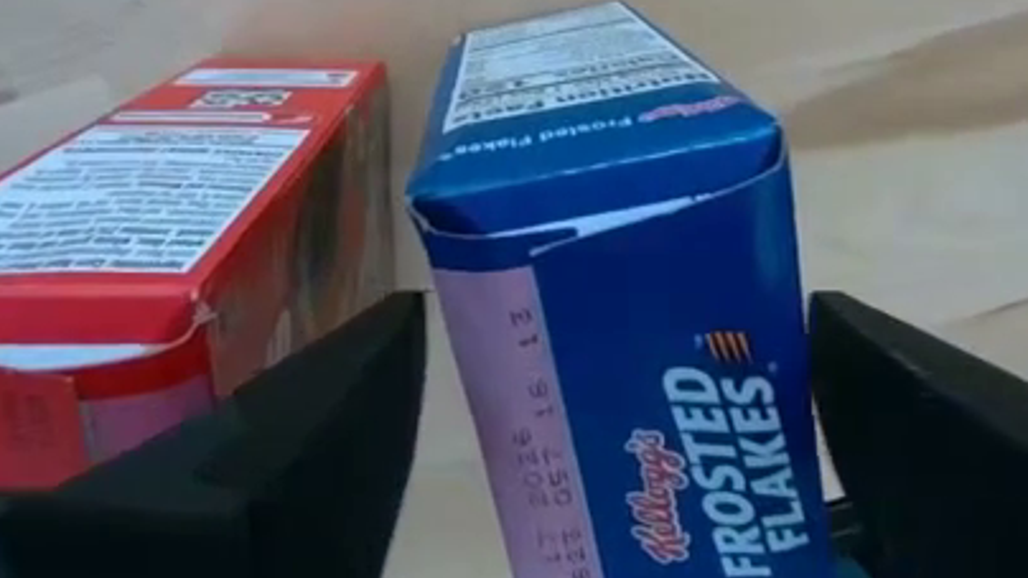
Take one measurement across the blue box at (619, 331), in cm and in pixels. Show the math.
Actual size ≈ 3.9 cm
Endpoints: (454, 350), (805, 310)
Size in pixels = √((805 - 454)² + (350 - 310)²) = 353 px
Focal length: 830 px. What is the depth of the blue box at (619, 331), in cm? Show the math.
Depth = focal length · actual size / size in pixels = 830 · 3.9 / 353 = 9.2 cm
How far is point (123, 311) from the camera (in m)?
0.087
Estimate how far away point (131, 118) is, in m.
0.145
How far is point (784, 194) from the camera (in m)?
0.087
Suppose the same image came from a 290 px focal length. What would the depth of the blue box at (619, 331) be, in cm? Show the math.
Depth = focal length · actual size / size in pixels = 290 · 3.9 / 353 = 3.2 cm
